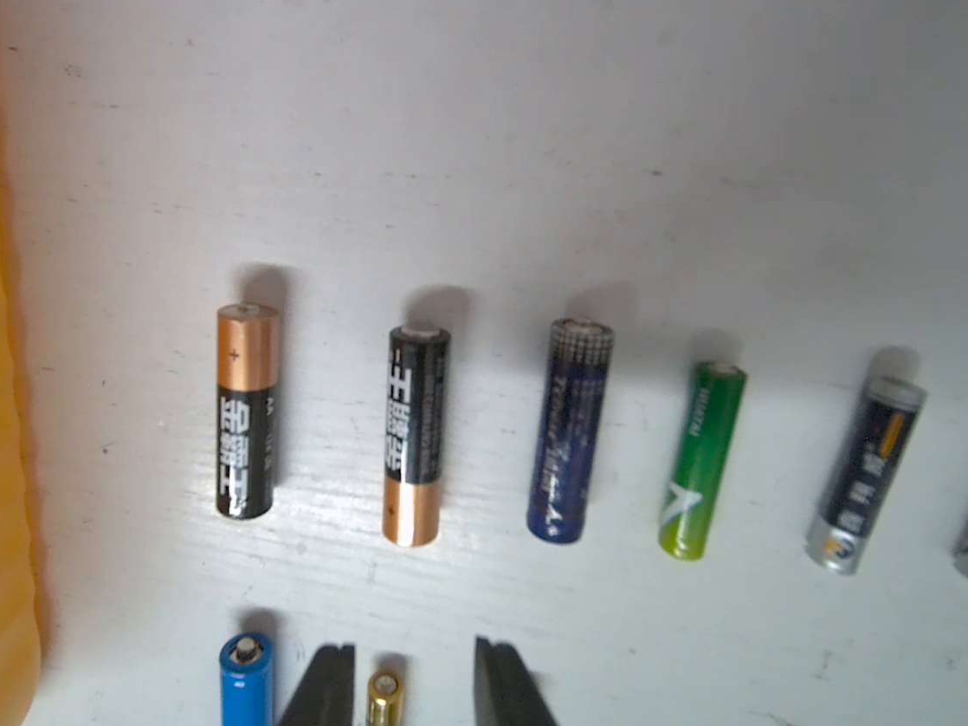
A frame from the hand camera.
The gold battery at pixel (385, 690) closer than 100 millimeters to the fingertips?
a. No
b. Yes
b.
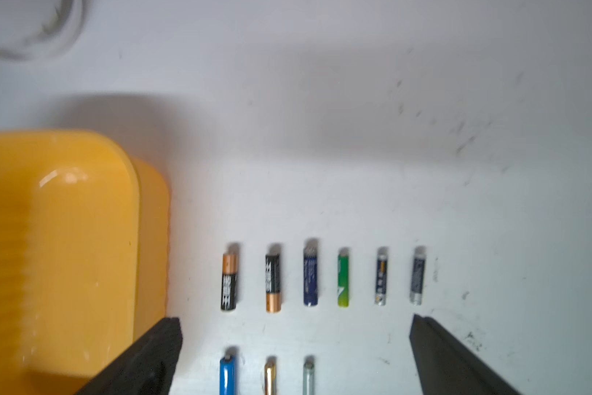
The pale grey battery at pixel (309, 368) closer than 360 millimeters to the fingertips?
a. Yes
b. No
a.
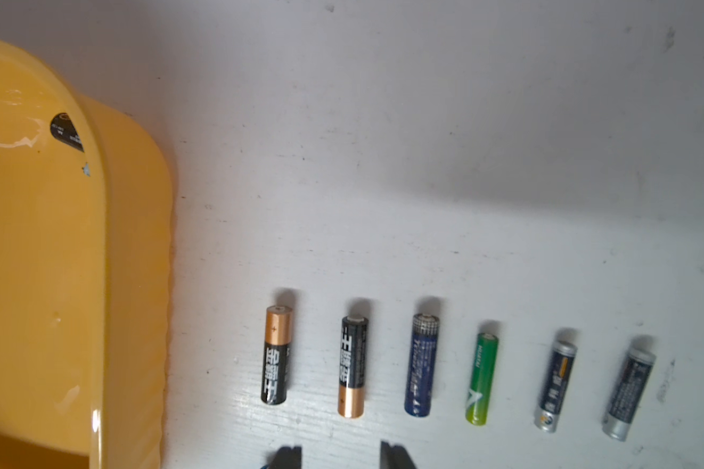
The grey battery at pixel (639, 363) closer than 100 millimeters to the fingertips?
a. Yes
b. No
b.
